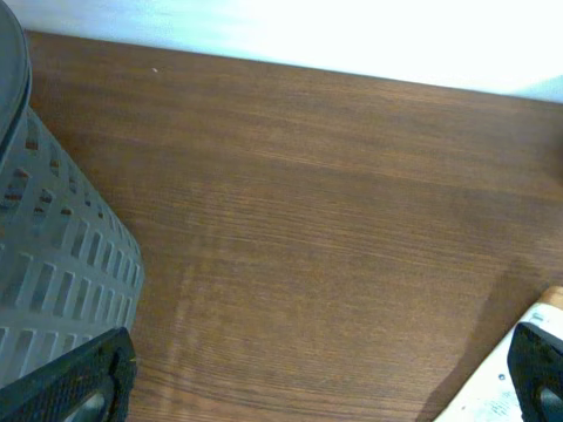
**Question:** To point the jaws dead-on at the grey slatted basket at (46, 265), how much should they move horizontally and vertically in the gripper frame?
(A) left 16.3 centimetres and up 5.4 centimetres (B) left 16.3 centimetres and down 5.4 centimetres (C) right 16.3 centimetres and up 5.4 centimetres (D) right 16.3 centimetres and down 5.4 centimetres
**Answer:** B

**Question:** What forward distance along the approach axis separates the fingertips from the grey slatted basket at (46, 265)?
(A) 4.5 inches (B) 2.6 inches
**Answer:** A

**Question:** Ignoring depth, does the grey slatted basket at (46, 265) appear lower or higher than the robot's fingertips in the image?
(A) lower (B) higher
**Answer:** B

